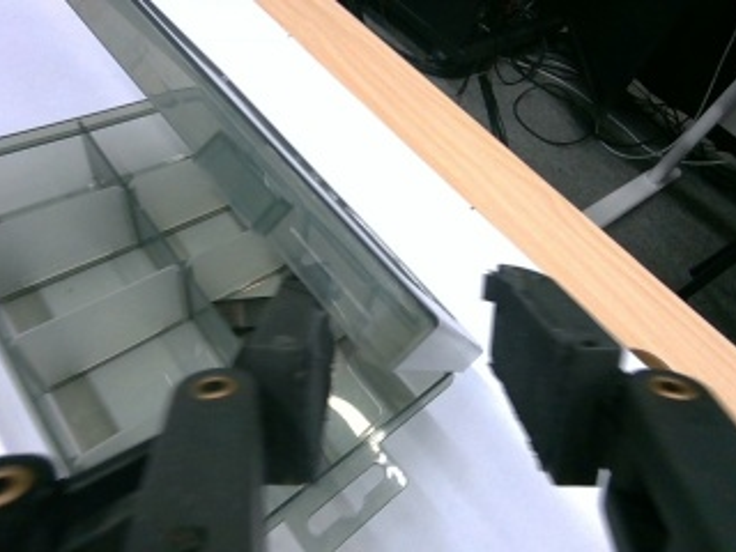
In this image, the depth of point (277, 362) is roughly 0.074 meters.
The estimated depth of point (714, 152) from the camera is 1.564 meters.
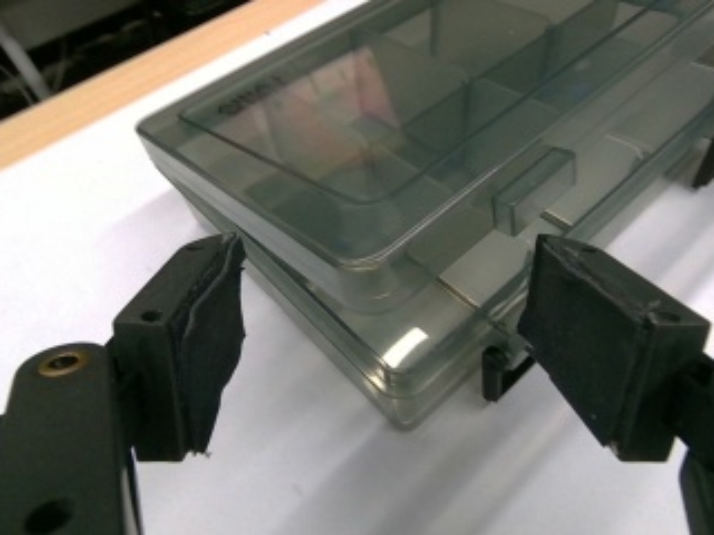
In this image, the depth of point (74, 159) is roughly 0.244 meters.
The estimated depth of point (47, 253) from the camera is 0.203 meters.
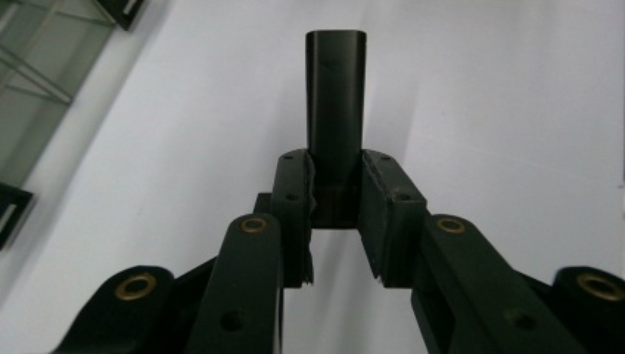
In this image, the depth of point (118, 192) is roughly 0.144 meters.
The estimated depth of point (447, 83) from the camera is 0.155 meters.
